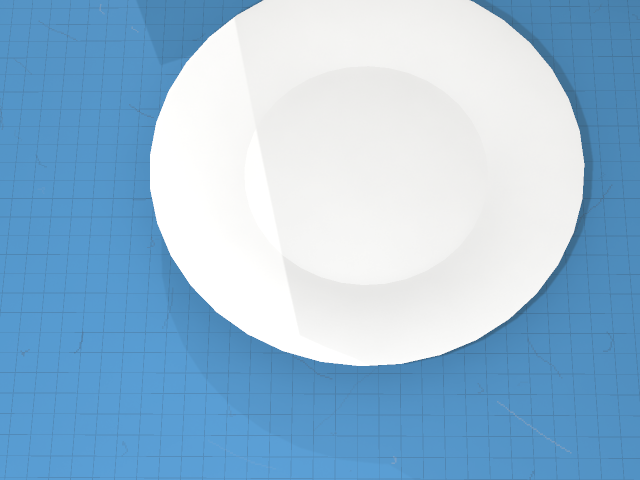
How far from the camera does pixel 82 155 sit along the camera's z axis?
72.0 centimetres

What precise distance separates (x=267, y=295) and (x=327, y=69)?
0.127 metres

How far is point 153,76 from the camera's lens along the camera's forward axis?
737 millimetres

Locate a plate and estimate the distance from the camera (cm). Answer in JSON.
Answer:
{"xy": [366, 175], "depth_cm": 70.8}

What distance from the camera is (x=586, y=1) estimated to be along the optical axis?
749 mm

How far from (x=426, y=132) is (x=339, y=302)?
0.327 ft

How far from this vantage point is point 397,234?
0.695m

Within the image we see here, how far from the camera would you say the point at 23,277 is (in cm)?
69.5

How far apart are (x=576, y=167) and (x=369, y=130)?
101 millimetres

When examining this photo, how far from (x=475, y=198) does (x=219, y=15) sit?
0.540 feet

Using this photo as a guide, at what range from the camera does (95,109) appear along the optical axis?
730 millimetres

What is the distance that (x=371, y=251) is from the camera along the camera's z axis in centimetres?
69.2

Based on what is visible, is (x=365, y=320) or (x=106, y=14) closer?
(x=365, y=320)

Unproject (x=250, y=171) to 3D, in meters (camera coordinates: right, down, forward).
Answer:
(-0.034, -0.033, 0.710)

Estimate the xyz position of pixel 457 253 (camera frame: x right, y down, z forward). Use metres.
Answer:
(0.064, 0.006, 0.690)

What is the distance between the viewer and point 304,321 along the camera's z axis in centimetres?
66.9

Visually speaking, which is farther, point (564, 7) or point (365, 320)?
point (564, 7)

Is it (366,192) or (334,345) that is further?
(366,192)
